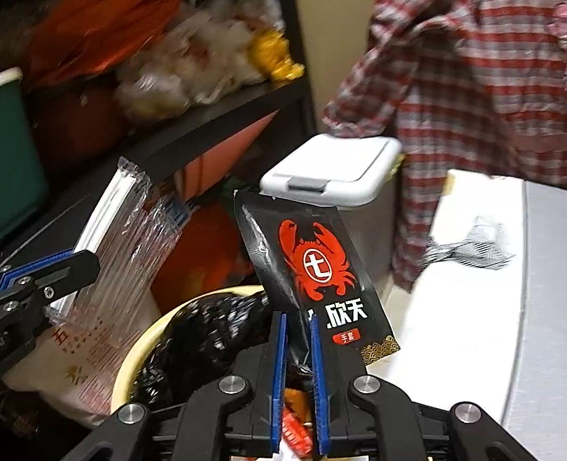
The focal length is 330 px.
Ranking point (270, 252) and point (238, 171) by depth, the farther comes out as point (238, 171).
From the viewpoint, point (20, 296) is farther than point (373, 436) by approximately thirty-nine millimetres.
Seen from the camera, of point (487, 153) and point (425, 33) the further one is point (487, 153).
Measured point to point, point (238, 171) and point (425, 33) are four hundred fifty-nine millimetres apart.
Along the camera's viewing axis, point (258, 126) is six hundred four millimetres out.
